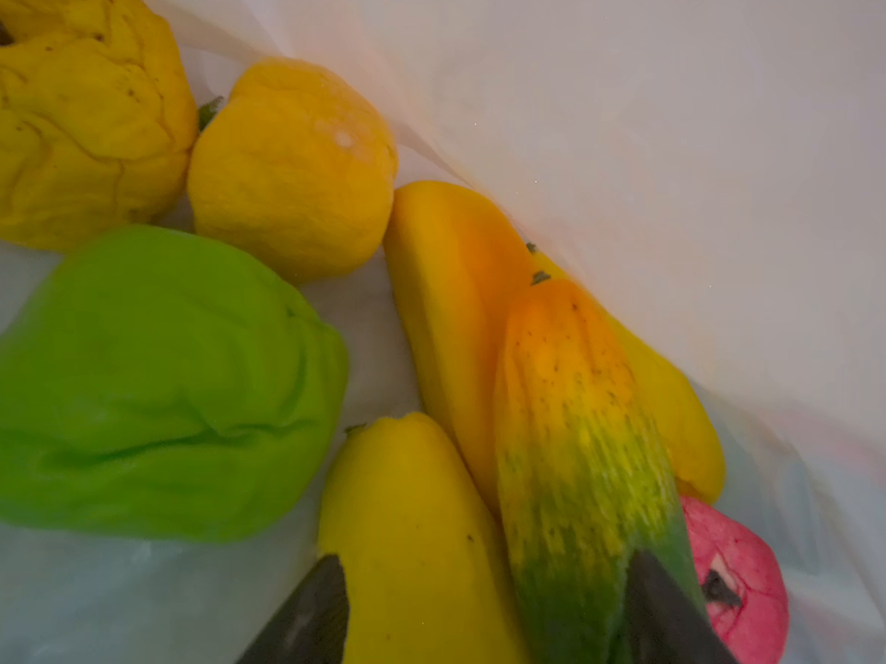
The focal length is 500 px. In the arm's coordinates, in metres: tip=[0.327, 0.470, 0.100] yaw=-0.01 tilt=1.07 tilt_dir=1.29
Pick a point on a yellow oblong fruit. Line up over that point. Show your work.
Yellow oblong fruit: at (414, 555)
Going straight down, the gripper lands at: (413, 588)
Offset right in the image ≈ 0.000 m
Offset up in the image ≈ 0.007 m
Image right, in the arm's axes = (cos(yaw), sin(yaw)) = (cos(-0.01), sin(-0.01)) = (1.000, -0.010)
Image up, in the arm's axes = (-sin(yaw), cos(yaw)) = (0.010, 1.000)
Move = offset right × image right + offset up × image up = 0.000 × (1.000, -0.010) + 0.007 × (0.010, 1.000) = (0.000, 0.007) m
Target = tip + move = (0.327, 0.470) + (0.000, 0.007) = (0.327, 0.477) m
Distance to move = √(0.000² + 0.007²) = 0.007 m
Lined up before the move (within 0.02 m)? 0.007 < 0.02, so yes
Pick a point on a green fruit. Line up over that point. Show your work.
Green fruit: at (143, 384)
Going straight down, the gripper lands at: (413, 588)
Offset right in the image ≈ -0.065 m
Offset up in the image ≈ 0.032 m
Image right, in the arm's axes = (cos(yaw), sin(yaw)) = (cos(-0.01), sin(-0.01)) = (1.000, -0.010)
Image up, in the arm's axes = (-sin(yaw), cos(yaw)) = (0.010, 1.000)
Move = offset right × image right + offset up × image up = -0.065 × (1.000, -0.010) + 0.032 × (0.010, 1.000) = (-0.065, 0.033) m
Target = tip + move = (0.327, 0.470) + (-0.065, 0.033) = (0.262, 0.503) m
Distance to move = √((-0.065)² + 0.033²) = 0.073 m
Lined up before the move (within 0.02 m)? 0.073 ≥ 0.02, so no
